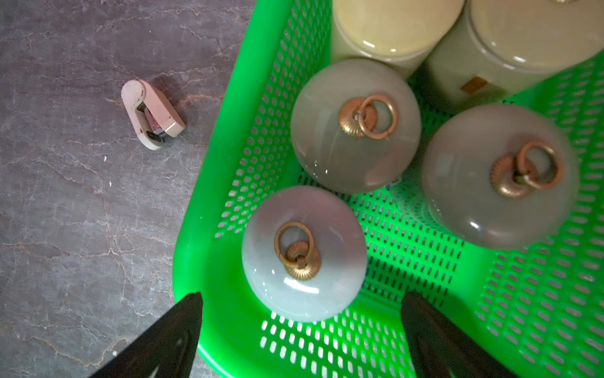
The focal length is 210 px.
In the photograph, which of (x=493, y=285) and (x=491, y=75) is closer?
(x=491, y=75)

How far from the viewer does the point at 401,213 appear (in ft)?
0.700

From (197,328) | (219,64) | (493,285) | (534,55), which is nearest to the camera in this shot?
(197,328)

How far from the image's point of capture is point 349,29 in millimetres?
137

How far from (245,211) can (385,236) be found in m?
0.141

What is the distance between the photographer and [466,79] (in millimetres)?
156

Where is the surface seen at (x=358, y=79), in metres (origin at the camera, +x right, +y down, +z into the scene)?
(0.038, -0.062, 0.133)

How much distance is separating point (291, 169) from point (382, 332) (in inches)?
6.44

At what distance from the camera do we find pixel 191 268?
139 mm

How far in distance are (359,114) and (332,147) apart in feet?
0.078

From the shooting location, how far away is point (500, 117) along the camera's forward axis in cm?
12.4

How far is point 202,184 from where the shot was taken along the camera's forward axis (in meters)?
0.139

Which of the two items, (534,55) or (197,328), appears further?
(534,55)

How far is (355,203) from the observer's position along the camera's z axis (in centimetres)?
21.8

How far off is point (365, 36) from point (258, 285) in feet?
0.538

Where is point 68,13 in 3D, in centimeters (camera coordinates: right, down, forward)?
(-29.2, -20.4, 26.8)

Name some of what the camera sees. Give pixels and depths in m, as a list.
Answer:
- pink stapler (151, 115): 0.230 m
- pale grey tea canister (303, 255): 0.128 m

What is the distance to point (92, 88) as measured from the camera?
0.261m
